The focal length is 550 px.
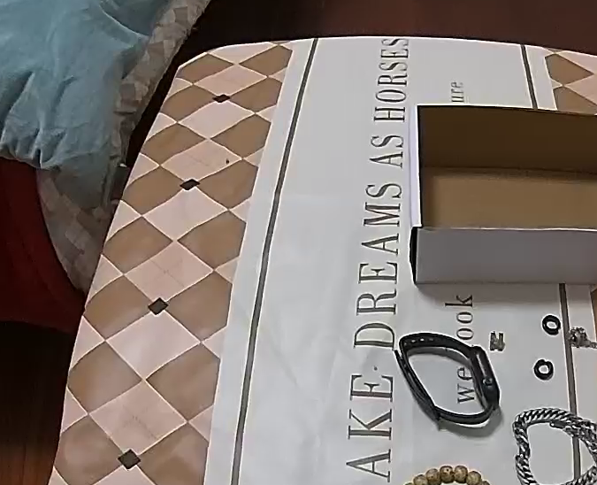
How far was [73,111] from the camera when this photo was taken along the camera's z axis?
502 mm

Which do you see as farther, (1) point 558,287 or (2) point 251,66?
(2) point 251,66

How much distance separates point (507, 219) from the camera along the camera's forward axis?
413 mm

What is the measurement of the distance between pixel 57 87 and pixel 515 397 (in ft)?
1.628

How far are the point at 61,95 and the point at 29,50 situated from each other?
0.219 feet

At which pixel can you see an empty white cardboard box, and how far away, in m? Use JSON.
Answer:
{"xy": [535, 198], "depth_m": 0.420}

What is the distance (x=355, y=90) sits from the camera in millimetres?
531

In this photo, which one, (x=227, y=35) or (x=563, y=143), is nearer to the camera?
(x=563, y=143)

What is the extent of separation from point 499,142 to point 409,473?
270mm

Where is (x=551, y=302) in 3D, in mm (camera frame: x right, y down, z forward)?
(184, 39, 367)

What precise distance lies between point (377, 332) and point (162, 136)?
0.310 meters

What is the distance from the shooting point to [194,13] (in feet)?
2.514

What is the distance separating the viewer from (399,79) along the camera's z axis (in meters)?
0.532

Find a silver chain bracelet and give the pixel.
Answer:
(557,452)

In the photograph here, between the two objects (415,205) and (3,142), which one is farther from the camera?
(3,142)

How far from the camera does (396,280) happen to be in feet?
1.303

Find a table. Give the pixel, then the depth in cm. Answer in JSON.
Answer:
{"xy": [199, 278], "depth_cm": 43.0}

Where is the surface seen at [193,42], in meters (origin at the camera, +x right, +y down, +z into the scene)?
(-0.313, -0.575, 1.455)

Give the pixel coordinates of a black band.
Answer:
[451, 380]

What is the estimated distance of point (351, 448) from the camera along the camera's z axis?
33.1 centimetres

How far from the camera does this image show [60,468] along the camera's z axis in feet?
1.176
